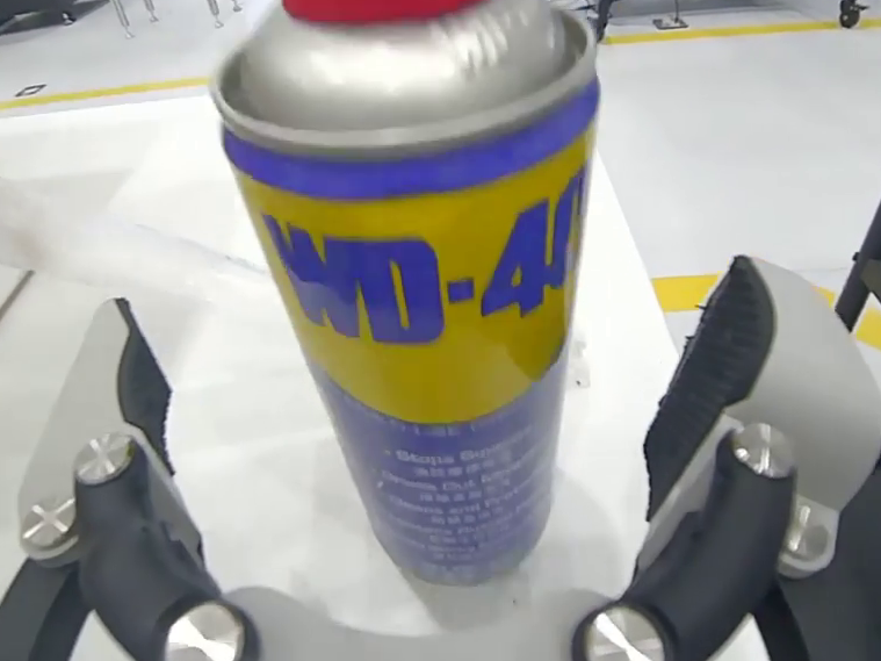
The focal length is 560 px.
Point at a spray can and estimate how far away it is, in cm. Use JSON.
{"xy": [407, 116], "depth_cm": 7.0}
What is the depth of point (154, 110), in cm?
46.9
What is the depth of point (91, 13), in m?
3.771
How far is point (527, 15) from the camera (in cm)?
7.8
